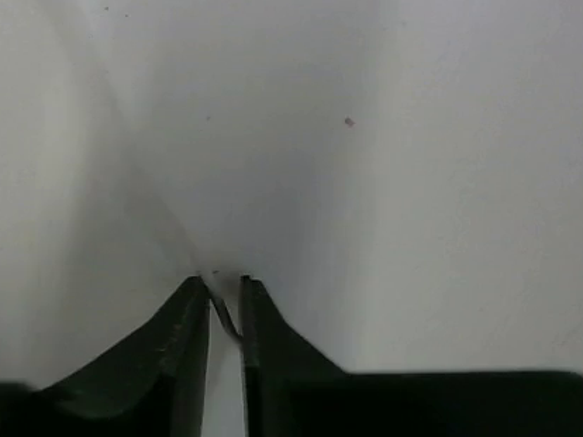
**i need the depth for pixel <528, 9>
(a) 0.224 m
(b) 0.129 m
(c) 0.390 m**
(b) 0.129 m

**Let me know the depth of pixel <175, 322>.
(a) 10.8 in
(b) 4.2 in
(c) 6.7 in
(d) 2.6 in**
(b) 4.2 in

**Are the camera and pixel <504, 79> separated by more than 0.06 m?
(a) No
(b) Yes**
(b) Yes

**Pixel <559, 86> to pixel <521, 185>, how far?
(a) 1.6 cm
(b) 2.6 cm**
(b) 2.6 cm

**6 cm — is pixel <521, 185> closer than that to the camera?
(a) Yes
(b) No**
(b) No

